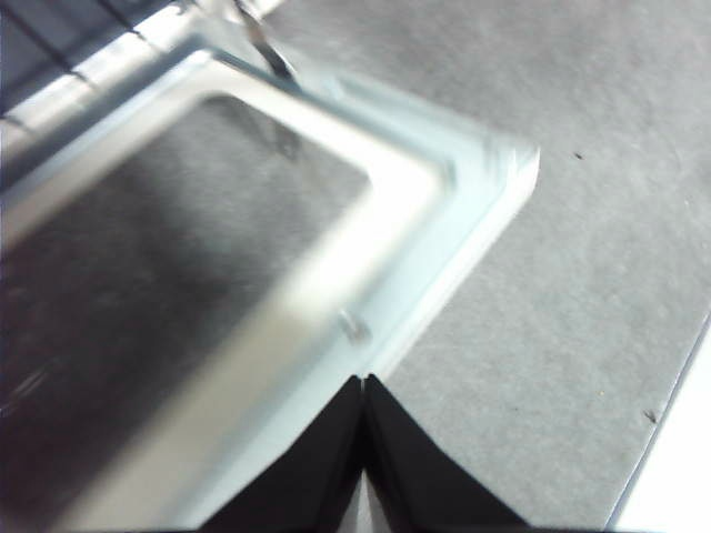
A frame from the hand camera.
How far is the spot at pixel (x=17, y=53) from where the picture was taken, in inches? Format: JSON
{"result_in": 8.7}
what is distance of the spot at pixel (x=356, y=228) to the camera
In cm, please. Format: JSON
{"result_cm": 27.3}
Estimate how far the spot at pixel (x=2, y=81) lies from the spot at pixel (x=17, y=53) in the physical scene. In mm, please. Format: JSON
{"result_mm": 14}
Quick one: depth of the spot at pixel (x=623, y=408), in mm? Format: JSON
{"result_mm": 290}
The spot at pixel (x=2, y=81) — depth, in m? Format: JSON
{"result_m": 0.219}
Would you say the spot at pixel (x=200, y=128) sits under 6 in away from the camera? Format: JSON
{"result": false}
